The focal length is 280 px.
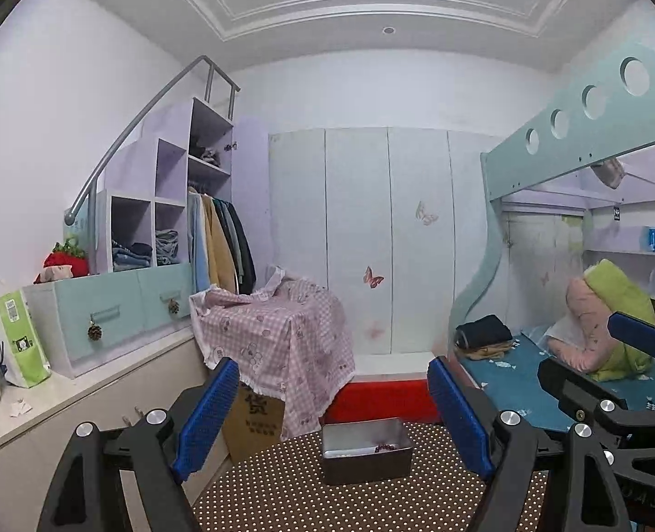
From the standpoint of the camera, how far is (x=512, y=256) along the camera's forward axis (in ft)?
5.220

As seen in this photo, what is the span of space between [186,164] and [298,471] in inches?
54.27

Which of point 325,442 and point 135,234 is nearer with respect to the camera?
point 325,442

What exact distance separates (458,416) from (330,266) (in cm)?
169.7

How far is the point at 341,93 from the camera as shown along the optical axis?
1698 millimetres

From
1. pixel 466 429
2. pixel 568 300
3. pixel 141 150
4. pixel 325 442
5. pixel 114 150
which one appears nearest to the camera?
pixel 466 429

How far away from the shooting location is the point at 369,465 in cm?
35.7

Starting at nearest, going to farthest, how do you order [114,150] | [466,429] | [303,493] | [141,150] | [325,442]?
[466,429], [303,493], [325,442], [114,150], [141,150]

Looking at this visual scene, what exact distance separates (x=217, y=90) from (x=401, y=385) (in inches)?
94.57

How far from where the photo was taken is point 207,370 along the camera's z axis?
1135 mm

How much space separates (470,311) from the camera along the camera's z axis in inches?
64.99

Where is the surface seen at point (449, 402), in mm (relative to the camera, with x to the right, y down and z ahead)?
(44, 49, 86)

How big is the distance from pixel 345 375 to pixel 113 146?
1.557m

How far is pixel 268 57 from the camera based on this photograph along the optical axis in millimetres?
1738

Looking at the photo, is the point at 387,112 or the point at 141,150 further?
the point at 387,112

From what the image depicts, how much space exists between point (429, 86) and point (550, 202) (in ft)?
3.844

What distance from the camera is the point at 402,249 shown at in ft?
5.615

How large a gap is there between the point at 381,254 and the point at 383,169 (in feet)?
1.780

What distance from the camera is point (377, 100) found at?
167.2 centimetres

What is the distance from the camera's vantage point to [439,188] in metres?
1.651

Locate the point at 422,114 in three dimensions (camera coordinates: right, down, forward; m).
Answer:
(0.629, -1.030, 1.637)

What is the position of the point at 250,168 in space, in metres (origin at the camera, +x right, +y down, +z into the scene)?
(-0.500, -0.635, 1.719)

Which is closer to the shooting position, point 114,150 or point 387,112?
point 114,150
